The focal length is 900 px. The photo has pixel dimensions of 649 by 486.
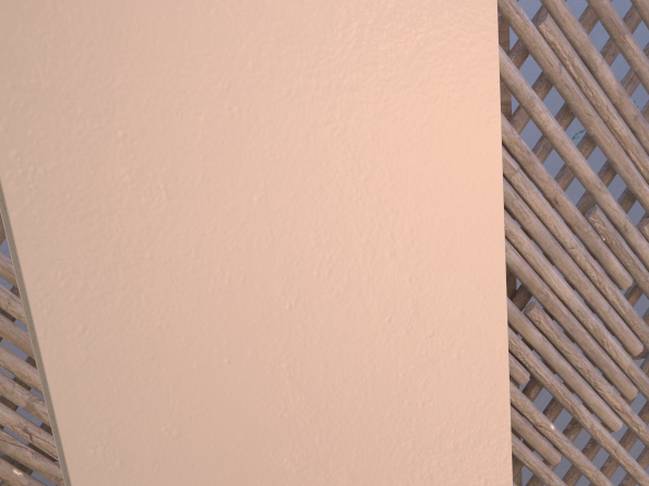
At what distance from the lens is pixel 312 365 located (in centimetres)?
30

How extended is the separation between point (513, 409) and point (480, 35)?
172 cm

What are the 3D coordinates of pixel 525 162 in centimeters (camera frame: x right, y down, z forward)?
(40, -15, 195)

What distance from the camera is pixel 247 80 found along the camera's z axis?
11.5 inches

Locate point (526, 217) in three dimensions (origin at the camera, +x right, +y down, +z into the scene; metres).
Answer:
(0.41, -0.05, 1.95)

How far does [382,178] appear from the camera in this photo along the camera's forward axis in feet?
0.99

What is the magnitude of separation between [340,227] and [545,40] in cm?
177

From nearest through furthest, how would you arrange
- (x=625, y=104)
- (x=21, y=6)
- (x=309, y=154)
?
1. (x=21, y=6)
2. (x=309, y=154)
3. (x=625, y=104)

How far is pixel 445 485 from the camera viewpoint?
31 centimetres

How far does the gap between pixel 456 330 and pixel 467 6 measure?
92 millimetres

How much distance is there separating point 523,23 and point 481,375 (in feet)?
5.64

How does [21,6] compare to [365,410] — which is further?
[365,410]

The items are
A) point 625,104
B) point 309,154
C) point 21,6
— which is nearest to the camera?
point 21,6

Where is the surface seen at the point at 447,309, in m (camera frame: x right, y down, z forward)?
(0.04, 0.02, 0.31)

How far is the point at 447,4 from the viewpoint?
309 mm

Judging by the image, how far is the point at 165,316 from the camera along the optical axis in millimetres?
284

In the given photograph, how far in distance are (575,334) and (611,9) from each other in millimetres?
609

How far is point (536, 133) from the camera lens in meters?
3.64

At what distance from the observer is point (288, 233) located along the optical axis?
0.97ft

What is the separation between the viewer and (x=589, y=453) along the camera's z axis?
2.10 metres

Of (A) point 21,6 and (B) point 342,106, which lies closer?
(A) point 21,6

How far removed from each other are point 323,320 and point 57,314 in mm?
78

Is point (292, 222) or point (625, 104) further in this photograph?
point (625, 104)
